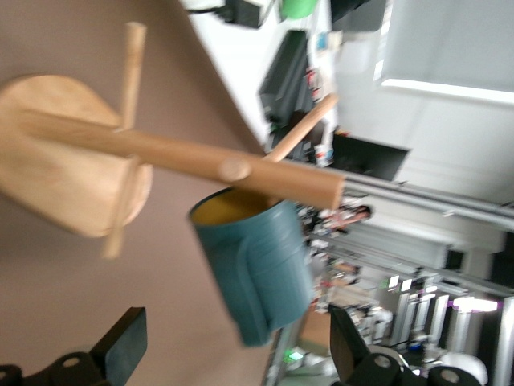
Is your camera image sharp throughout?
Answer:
No, the picture is somewhat blurry, especially in the background.
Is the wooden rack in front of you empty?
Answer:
No, a blue mug is on it.
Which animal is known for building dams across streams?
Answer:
Beavers are known for building dams across streams.
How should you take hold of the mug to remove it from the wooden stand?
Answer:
Grip it gently and ease it off the peg.
Fingertips to the cup at x=257, y=269: how far? Roughly is fine.
Answer:
0.05 m
